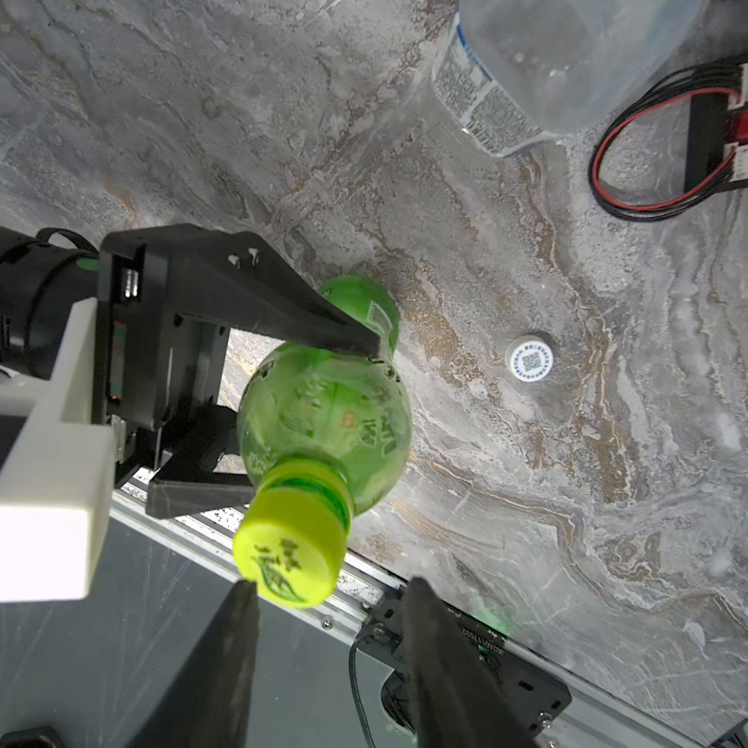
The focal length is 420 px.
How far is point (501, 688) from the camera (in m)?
0.394
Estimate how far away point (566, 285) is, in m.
0.295
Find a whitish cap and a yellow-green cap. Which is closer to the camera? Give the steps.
Whitish cap: pixel (530, 359), depth ≈ 30.3 cm
Yellow-green cap: pixel (288, 550), depth ≈ 10.5 cm
Compare the depths: 10.5 < 30.3
Closer to the camera: yellow-green cap
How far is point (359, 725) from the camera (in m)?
0.435
